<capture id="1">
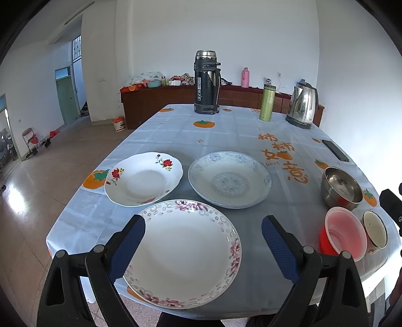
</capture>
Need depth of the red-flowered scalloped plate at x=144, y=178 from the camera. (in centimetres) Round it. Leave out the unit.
34
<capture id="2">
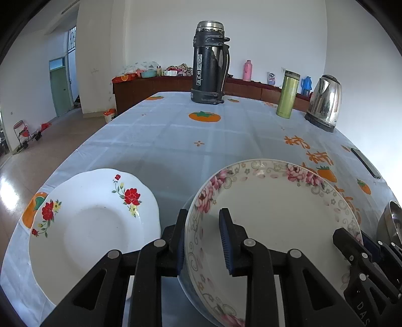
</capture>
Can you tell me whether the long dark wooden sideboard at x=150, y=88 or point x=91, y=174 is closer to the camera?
point x=91, y=174
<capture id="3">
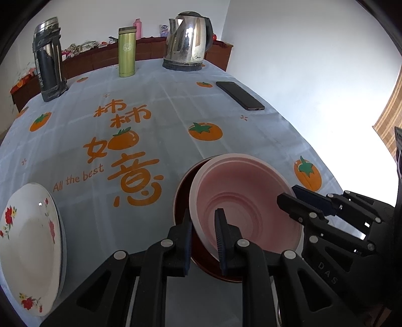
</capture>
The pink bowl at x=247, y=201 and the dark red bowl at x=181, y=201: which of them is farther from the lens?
pink bowl
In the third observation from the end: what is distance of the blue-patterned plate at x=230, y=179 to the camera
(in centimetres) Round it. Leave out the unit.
33
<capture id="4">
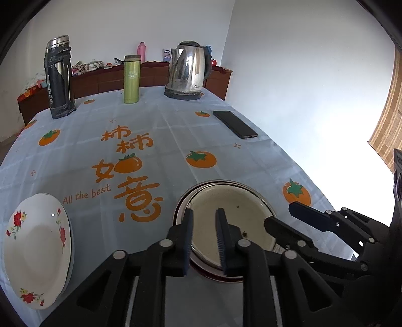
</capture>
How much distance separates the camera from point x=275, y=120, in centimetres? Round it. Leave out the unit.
157
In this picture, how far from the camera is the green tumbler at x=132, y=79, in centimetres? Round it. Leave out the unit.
42
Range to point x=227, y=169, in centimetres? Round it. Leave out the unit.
31
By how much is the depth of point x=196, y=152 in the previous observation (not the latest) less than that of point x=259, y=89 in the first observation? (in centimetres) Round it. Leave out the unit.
196
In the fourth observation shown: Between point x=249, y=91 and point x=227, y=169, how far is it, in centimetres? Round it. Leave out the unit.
199
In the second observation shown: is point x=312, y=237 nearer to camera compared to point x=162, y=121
Yep
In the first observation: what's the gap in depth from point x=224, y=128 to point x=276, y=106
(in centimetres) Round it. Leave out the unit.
150
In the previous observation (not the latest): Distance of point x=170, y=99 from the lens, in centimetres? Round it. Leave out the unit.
33
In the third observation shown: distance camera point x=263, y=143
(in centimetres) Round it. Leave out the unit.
29
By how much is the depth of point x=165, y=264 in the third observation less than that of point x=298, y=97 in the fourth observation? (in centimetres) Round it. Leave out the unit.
113
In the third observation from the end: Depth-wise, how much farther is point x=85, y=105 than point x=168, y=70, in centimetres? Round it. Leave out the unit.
62
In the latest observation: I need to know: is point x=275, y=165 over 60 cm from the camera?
Nope
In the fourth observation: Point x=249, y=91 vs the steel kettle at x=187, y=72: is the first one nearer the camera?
Nope
